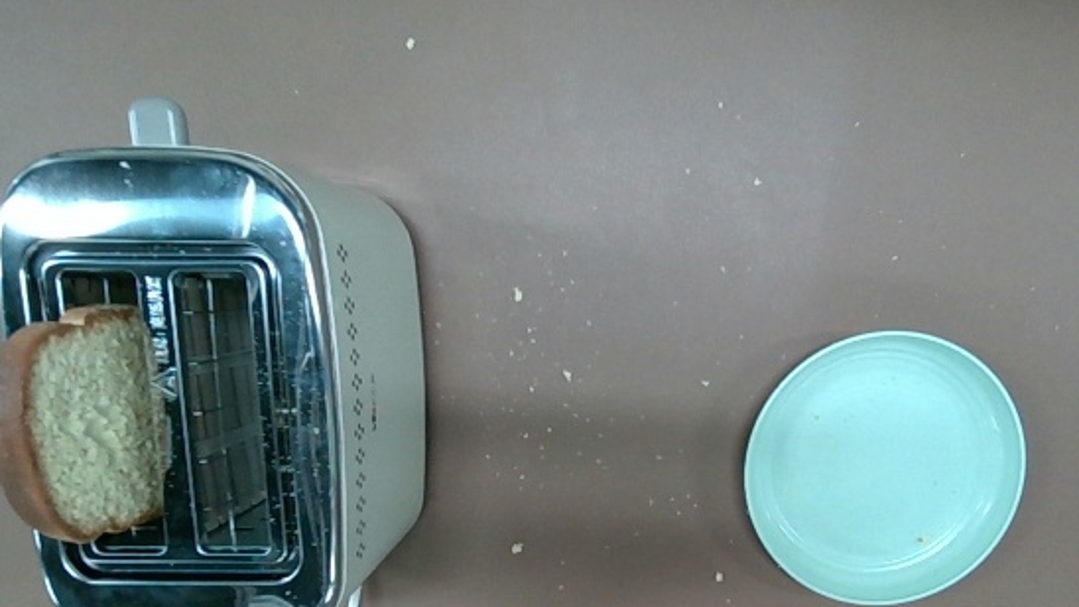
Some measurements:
Prompt: In this picture, how far from the camera is the toaster at pixel (272,284)? Answer in m. Digits only.
Response: 0.351

Prompt: Tell me how far into the scene the slice at pixel (81,406) sits, measured from the camera. Answer in m. Digits only.
Response: 0.342

Prompt: Quick check: width of the plate at pixel (887,462)? Answer in m. Digits only.
Response: 0.199

Prompt: Quick check: how far is the toaster at pixel (272,284) from the plate at pixel (887,462)? Answer in m. Digits only.
Response: 0.411

